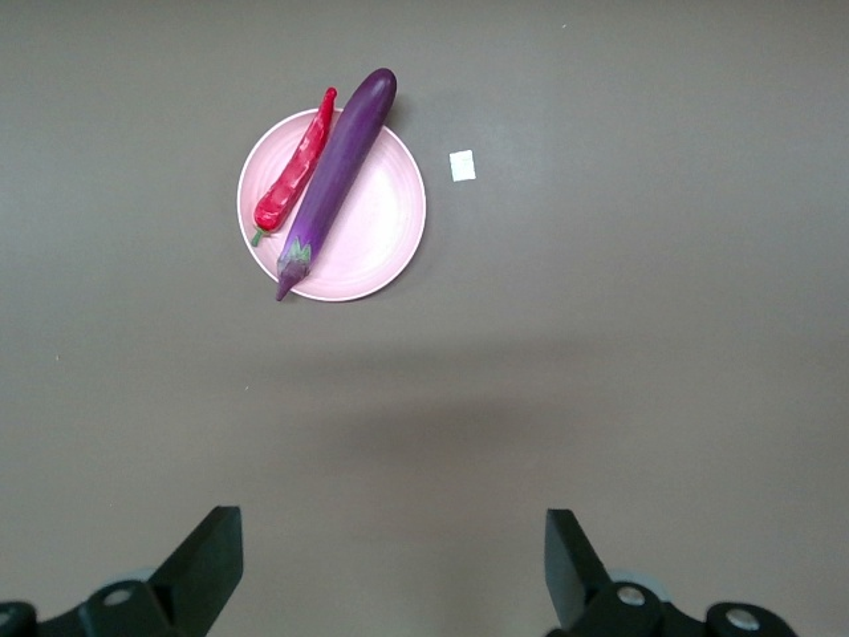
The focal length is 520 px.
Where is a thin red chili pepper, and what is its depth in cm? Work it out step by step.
Pixel: (281, 198)
Edges: (252, 243), (332, 113)
Size in pixels = √((332 − 252)² + (243 − 113)²) = 153 px
Physical size ≈ 15.9 cm
Depth = focal length × physical size / size in pixels = 520 × 15.9 / 153 = 54.0 cm
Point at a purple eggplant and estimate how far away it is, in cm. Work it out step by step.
Pixel: (358, 126)
Edges: (278, 285), (386, 69)
Size in pixels = √((386 − 278)² + (285 − 69)²) = 241 px
Physical size ≈ 24.0 cm
Depth = focal length × physical size / size in pixels = 520 × 24.0 / 241 = 51.8 cm
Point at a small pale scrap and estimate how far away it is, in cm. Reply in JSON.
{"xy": [460, 159], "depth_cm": 55.3}
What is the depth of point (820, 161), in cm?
54.4
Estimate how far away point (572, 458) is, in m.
0.602
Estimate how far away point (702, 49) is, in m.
0.529
